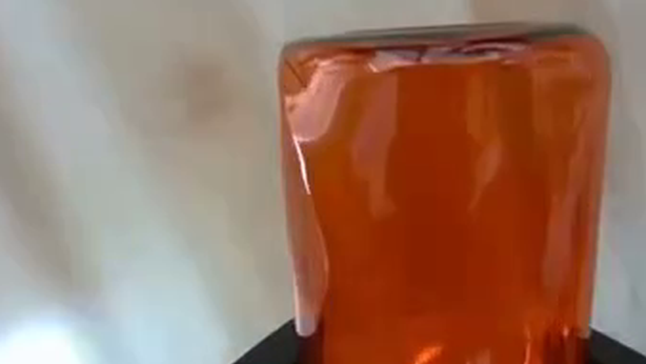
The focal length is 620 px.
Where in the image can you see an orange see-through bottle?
[444,252]

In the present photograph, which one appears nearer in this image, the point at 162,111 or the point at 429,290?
the point at 429,290

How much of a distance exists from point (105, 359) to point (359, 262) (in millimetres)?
117

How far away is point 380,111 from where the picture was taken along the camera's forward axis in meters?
0.075

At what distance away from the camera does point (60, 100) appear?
14.7cm

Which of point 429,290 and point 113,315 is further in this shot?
point 113,315

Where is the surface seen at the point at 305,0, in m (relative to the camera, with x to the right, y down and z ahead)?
(-0.003, -0.037, 0.130)

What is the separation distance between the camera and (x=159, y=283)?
158 mm

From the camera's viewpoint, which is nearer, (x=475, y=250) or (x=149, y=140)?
(x=475, y=250)

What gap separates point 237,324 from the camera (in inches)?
6.22

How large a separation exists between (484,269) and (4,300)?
0.464 feet

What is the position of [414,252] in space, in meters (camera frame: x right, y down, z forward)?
(0.012, 0.009, 0.076)

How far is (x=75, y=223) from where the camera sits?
15.7 centimetres

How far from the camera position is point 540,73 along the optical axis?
0.243 feet

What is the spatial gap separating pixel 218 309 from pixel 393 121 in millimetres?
98

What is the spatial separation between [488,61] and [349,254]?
2.9 cm

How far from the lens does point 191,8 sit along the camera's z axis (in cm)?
13.5

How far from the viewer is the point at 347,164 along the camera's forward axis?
77mm
